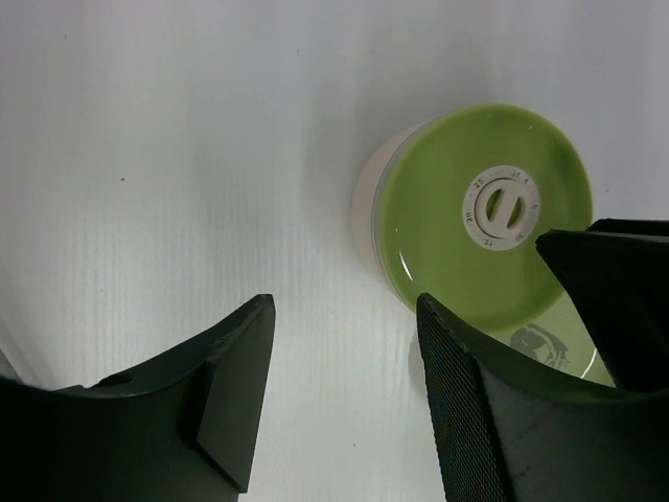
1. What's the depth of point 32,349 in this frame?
approx. 9.5 inches
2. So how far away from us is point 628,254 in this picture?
approx. 6.0 inches
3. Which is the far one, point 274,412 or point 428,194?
point 274,412
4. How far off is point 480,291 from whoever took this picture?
approx. 8.2 inches
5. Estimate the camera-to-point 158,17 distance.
approx. 8.9 inches
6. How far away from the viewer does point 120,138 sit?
approx. 9.1 inches
